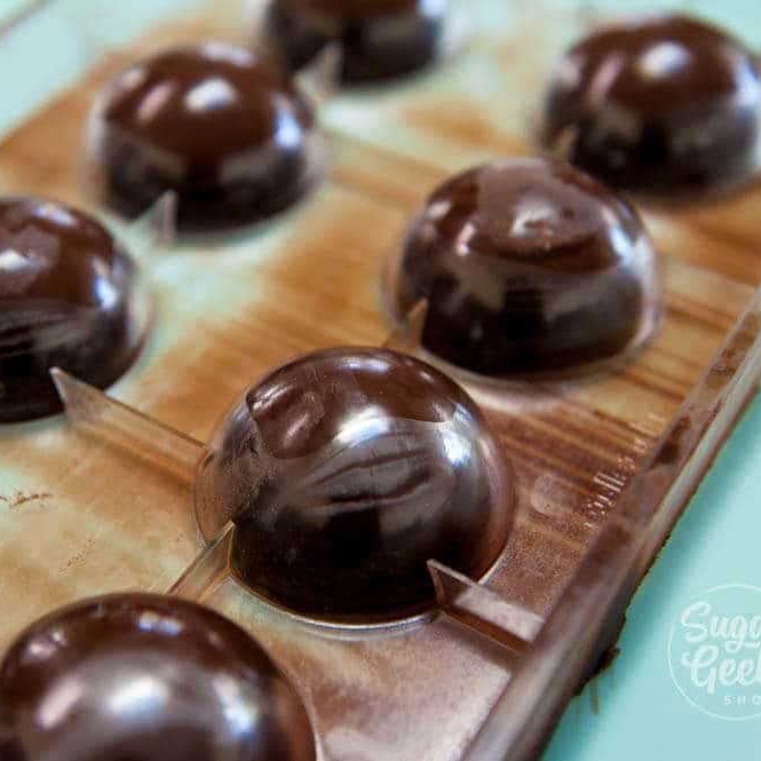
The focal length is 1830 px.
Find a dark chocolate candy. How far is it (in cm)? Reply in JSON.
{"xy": [356, 485], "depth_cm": 18.3}
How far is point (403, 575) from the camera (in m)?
0.18
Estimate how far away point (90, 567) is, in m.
0.20
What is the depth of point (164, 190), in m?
0.24
